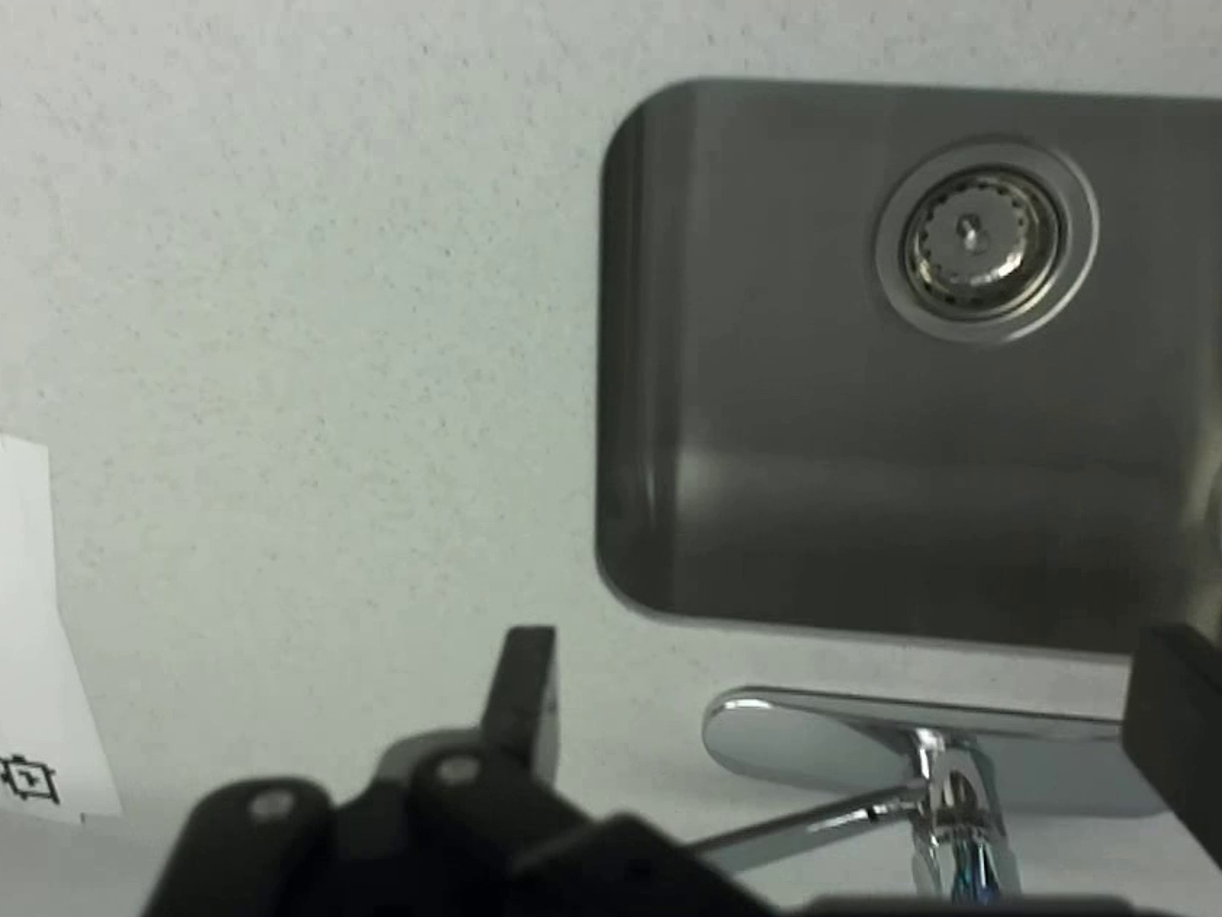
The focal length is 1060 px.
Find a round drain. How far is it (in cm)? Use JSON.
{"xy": [986, 237], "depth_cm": 58.7}
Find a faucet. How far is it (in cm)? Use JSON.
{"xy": [909, 752], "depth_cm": 55.4}
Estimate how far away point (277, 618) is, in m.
0.574
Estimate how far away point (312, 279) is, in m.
0.467
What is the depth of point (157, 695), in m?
0.614
